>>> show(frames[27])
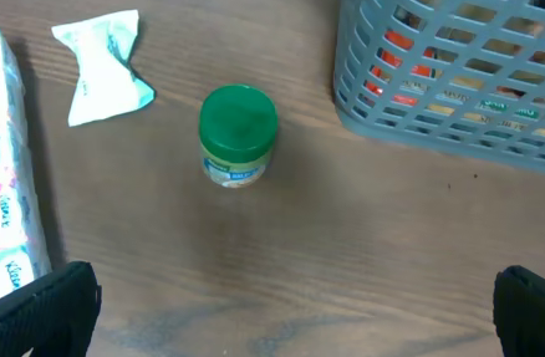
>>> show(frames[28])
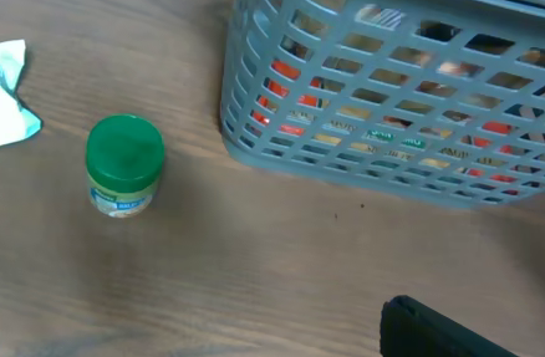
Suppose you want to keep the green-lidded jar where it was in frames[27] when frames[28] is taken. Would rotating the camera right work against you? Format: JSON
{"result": "yes"}

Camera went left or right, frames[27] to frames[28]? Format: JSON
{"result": "right"}

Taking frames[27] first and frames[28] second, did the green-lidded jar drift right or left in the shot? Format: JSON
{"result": "left"}

